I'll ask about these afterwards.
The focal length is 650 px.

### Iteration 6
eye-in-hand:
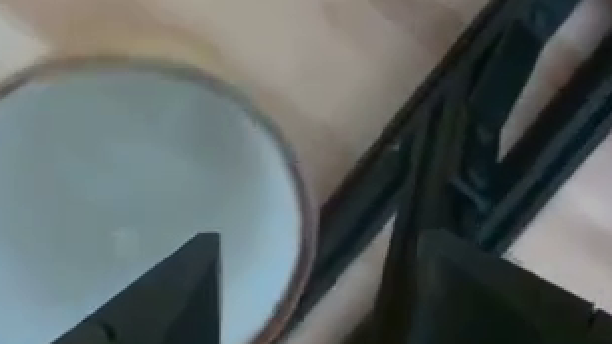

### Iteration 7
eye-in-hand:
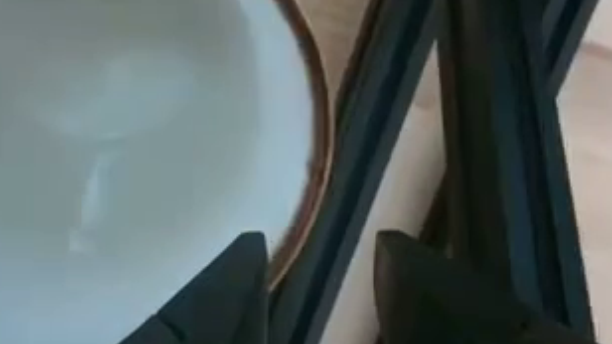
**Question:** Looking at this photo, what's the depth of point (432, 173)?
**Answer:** 10.3 inches

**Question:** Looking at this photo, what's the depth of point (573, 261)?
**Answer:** 5.5 inches

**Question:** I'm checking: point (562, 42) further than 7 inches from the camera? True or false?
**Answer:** true

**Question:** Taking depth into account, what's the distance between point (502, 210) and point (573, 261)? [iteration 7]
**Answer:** 0.7 inches

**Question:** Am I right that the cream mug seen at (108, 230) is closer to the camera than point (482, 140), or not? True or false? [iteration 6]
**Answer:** true

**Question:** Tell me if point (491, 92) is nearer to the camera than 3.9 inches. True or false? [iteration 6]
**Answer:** false

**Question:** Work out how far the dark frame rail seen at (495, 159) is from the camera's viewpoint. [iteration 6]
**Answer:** 9.3 inches

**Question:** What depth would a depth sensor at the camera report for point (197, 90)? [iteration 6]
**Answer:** 5.5 inches

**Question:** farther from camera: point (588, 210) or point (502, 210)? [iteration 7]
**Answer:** point (588, 210)

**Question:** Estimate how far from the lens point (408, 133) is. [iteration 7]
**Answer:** 9.9 inches

